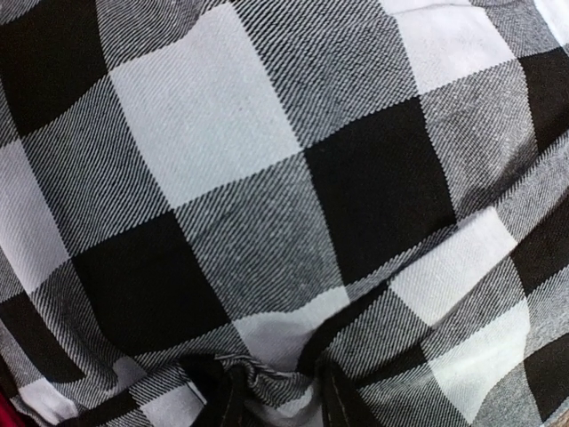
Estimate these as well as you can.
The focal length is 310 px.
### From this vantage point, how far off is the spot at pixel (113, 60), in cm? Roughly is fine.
7 cm

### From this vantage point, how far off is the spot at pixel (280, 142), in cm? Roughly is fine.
8 cm

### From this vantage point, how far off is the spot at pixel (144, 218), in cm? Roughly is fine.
8 cm

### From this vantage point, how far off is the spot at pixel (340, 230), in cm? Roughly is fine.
8 cm

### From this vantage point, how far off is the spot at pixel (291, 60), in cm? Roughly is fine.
7 cm

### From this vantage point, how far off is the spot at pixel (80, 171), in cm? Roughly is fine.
8 cm

